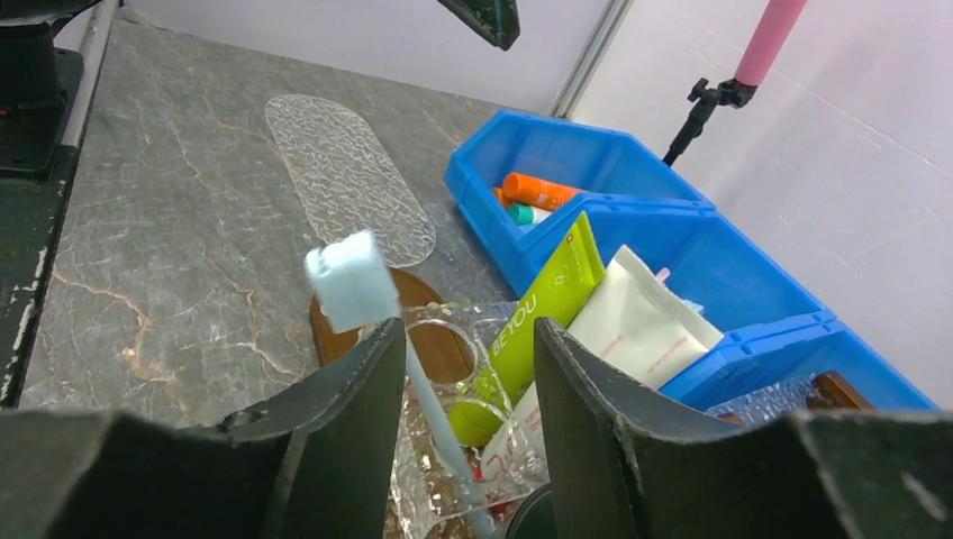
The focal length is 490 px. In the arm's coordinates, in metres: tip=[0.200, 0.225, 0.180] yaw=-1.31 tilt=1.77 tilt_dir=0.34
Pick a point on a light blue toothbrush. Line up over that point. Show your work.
Light blue toothbrush: pixel (355, 283)
Spot straight below the gripper: below the picture
Offset right in the picture: about -0.036 m
Offset up in the picture: about -0.001 m
Picture right, in the arm's axes = (cos(yaw), sin(yaw)) = (cos(-1.31), sin(-1.31)) = (0.258, -0.966)
Picture up, in the arm's axes = (-sin(yaw), cos(yaw)) = (0.966, 0.258)
Move = offset right * picture right + offset up * picture up = -0.036 * (0.258, -0.966) + (-0.001) * (0.966, 0.258) = (-0.010, 0.035) m
Goal = tip + move = (0.200, 0.225) + (-0.010, 0.035) = (0.190, 0.260) m
Length of the move = sqrt((-0.010)^2 + 0.035^2) = 0.036 m
Lined up before moving (within 0.02 m)? 0.036 >= 0.02, so no
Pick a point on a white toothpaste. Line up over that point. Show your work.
White toothpaste: pixel (629, 326)
Spot straight below the gripper: below the picture
Offset right in the picture: about 0.068 m
Offset up in the picture: about 0.027 m
Picture right, in the arm's axes = (cos(yaw), sin(yaw)) = (cos(-1.31), sin(-1.31)) = (0.258, -0.966)
Picture up, in the arm's axes = (-sin(yaw), cos(yaw)) = (0.966, 0.258)
Move = offset right * picture right + offset up * picture up = 0.068 * (0.258, -0.966) + 0.027 * (0.966, 0.258) = (0.044, -0.059) m
Goal = tip + move = (0.200, 0.225) + (0.044, -0.059) = (0.244, 0.166) m
Length of the move = sqrt(0.044^2 + (-0.059)^2) = 0.074 m
Lined up before moving (within 0.02 m)? 0.074 >= 0.02, so no
